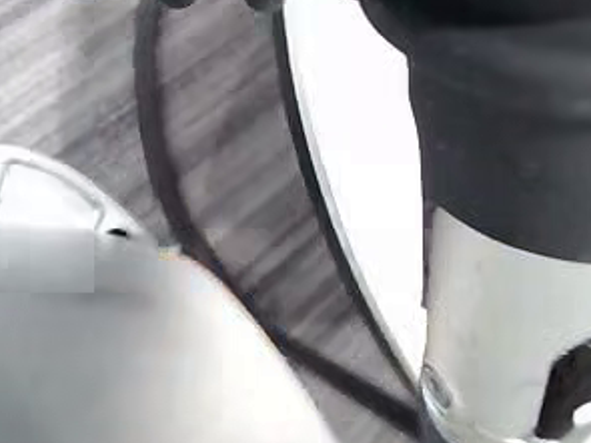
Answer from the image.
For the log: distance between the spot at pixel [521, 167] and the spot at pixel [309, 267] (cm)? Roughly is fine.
~55 cm
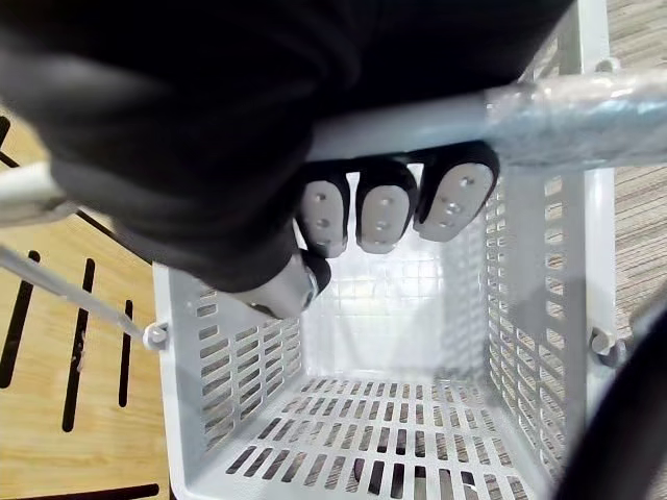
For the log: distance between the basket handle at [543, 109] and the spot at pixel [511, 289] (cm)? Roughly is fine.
~21 cm
